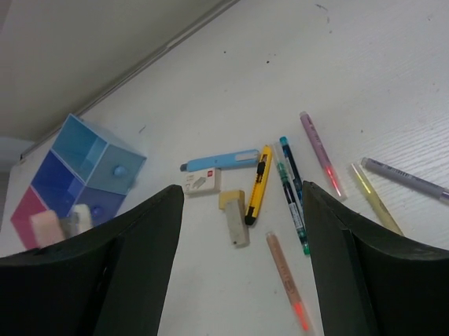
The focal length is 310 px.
> Find the left/right offset of the beige eraser at (234, 217) relative to the tips of the gripper. (in inches) Digits only. Use signs: + is right.
-0.7
> How far ahead, along the approach direction, is the beige eraser at (234, 217) from the gripper fingers? (in inches) Digits only.
3.9
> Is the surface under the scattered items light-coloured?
Yes, it is
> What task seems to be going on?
Tidying up stationery
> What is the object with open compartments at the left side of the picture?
It is a blue and purple desk organizer.
